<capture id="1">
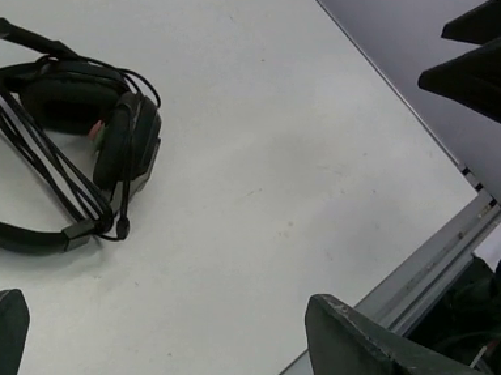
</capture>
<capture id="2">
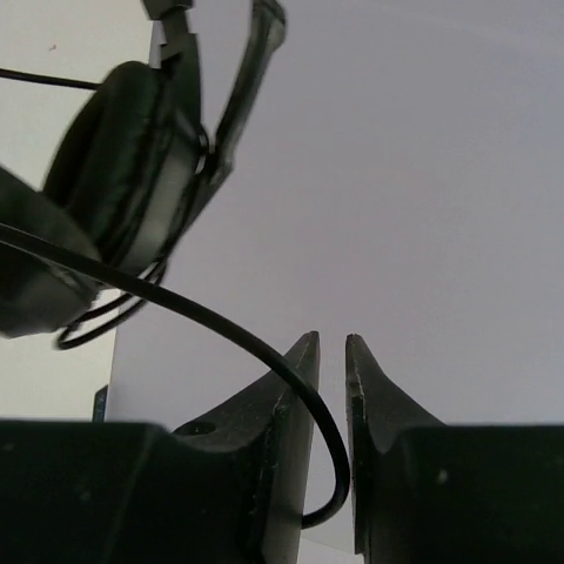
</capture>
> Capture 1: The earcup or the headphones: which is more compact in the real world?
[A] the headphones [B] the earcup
B
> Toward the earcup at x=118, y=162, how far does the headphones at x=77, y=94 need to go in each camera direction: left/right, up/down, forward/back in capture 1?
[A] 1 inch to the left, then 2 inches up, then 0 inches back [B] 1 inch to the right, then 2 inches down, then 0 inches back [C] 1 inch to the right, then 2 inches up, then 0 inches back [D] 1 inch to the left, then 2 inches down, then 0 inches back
B
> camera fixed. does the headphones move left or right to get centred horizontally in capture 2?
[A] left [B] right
B
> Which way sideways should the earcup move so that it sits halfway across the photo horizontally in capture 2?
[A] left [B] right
B
